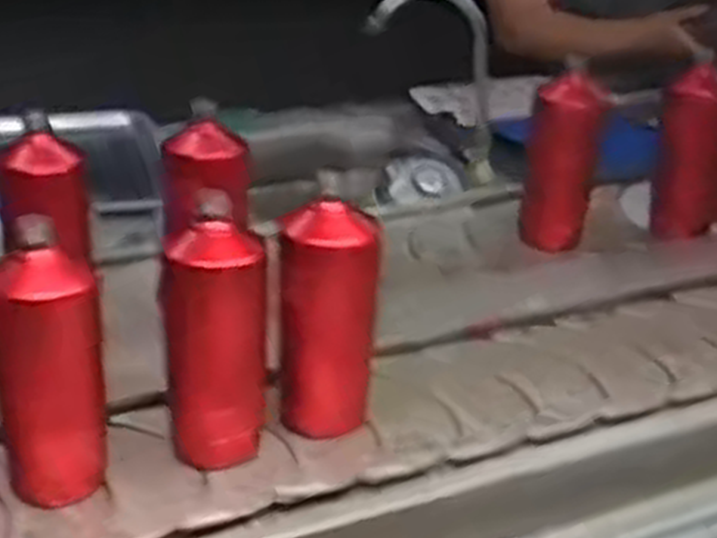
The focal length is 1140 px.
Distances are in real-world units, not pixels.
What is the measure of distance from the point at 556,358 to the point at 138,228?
51.6 centimetres

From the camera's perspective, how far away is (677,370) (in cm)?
108.8

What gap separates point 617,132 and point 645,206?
0.282 m

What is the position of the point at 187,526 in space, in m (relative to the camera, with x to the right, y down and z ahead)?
(-0.125, 0.187, 0.817)

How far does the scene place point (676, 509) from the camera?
3.497 ft

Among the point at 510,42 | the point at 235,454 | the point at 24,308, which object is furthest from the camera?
the point at 510,42

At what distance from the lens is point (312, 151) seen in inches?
69.28

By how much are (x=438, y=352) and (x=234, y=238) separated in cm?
32.0

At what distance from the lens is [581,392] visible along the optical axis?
1.045m

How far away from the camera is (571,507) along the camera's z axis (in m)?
1.076

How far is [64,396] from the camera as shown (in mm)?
809

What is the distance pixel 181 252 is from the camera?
833 millimetres

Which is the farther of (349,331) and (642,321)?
(642,321)

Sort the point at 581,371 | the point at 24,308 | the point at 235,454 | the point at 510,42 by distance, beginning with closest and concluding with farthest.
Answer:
the point at 24,308 < the point at 235,454 < the point at 581,371 < the point at 510,42

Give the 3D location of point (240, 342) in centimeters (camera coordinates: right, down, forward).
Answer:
(-9.0, 5.6, 86.3)

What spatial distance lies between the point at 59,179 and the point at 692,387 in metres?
0.607

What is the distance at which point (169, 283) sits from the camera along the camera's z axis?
858 millimetres

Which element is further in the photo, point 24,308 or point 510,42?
point 510,42

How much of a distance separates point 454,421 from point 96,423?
1.011 ft

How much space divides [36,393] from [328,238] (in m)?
0.249

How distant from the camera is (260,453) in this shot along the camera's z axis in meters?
0.901

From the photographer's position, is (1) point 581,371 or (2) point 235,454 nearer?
(2) point 235,454

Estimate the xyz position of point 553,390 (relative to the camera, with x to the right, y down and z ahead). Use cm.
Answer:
(17.5, 11.0, 103.7)
